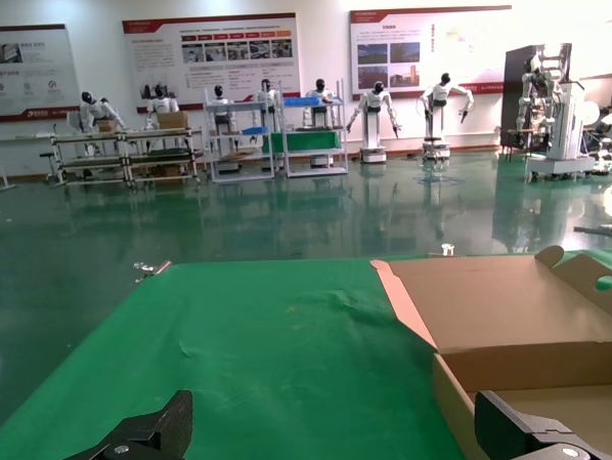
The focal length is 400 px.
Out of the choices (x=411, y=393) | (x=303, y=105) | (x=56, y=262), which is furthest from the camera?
(x=303, y=105)

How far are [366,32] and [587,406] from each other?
19.425 ft

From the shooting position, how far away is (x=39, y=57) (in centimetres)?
530.2

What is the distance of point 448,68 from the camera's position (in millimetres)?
5722

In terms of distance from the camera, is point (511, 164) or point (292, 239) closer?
point (292, 239)

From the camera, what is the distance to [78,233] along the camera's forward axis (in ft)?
11.629

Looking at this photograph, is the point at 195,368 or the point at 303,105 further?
the point at 303,105

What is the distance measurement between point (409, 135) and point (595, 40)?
9.152 ft

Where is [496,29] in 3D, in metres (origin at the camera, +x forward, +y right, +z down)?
(5.552, 2.676, -2.812)

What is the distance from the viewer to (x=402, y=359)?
0.515 m

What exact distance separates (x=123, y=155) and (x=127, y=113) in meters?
0.810

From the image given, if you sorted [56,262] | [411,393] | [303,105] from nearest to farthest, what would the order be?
[411,393] < [56,262] < [303,105]

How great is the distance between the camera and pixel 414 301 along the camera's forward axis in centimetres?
54.6

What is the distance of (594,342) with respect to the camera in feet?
1.416

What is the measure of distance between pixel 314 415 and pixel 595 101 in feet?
22.096

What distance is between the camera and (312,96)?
17.117 ft

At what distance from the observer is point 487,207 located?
3.592 metres

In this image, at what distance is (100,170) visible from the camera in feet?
18.024

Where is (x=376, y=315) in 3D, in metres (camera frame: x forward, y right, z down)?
(0.618, 0.108, 0.131)

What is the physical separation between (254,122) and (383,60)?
6.705ft

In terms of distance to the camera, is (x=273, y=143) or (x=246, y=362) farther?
(x=273, y=143)

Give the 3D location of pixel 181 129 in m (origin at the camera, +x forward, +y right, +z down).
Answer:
(5.125, -1.589, -1.283)

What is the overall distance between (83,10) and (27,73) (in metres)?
1.142
